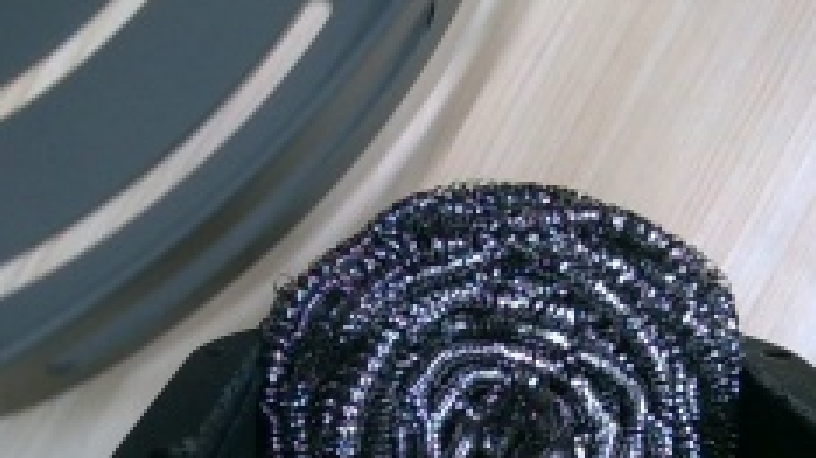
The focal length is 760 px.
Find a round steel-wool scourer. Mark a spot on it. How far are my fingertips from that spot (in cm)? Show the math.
Where the fingertips would meet: pixel (485, 386), depth ≈ 11.4 cm
Round steel-wool scourer: pixel (506, 340), depth ≈ 8.3 cm
Ahead = object depth - fingertip depth = 8.3 - 11.4 = -3.1 cm
Right of the fingertips ≈ 0.0 cm
Down from the fingertips ≈ -0.7 cm
Distance = √(ahead² + right² + down²) = √((-3.1)² + 0.0² + (-0.7)²) = 3.2 cm
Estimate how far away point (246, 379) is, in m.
0.086
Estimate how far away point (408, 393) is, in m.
0.084
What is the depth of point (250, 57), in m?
0.188
